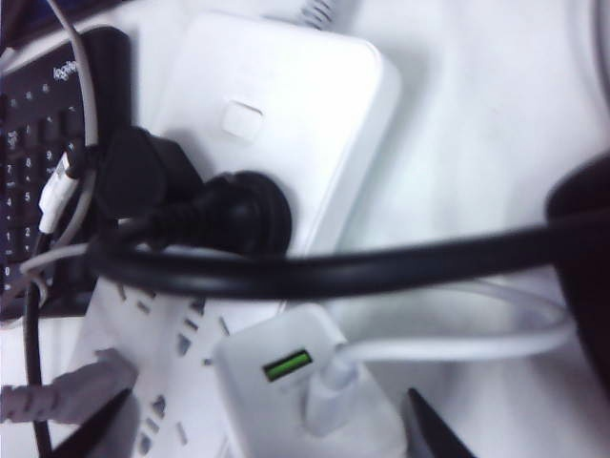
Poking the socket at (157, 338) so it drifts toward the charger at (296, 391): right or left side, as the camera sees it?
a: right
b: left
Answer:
b
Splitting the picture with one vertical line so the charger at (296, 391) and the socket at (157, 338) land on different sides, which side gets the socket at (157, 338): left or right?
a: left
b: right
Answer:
a
